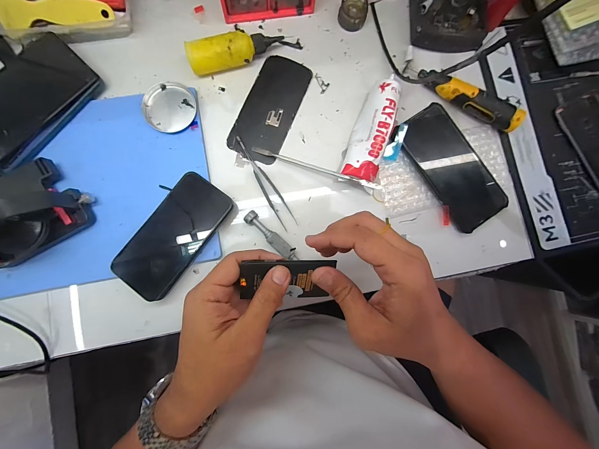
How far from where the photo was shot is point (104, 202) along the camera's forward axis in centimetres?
31.4

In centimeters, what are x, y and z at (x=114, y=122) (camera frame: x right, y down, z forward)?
(-23.0, -12.7, 32.3)

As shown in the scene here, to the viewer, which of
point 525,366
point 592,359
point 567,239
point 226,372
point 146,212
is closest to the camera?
point 226,372

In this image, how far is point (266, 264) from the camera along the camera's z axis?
0.231 metres

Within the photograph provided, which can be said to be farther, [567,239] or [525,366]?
[525,366]

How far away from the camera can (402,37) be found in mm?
363

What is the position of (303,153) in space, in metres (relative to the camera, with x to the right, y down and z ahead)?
(0.006, -0.093, 0.344)

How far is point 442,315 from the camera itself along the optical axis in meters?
0.209

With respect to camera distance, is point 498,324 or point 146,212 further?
point 498,324

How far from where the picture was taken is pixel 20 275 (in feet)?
1.001

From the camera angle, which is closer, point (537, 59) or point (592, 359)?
point (537, 59)

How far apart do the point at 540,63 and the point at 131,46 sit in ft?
1.835

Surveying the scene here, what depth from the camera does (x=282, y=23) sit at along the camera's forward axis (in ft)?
1.187

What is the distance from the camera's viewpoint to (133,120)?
1.061 feet

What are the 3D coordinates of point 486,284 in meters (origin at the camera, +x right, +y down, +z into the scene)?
(0.799, 0.259, 1.114)

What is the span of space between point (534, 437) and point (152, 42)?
61.8cm

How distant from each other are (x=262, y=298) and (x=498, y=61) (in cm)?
45.4

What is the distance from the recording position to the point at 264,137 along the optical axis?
0.340 meters

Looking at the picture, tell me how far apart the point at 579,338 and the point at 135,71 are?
1.733 metres

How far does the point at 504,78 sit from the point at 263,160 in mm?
358

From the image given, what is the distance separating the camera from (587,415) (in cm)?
113.6

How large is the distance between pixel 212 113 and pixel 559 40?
18.30 inches

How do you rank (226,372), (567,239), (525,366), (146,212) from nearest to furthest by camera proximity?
(226,372)
(146,212)
(567,239)
(525,366)
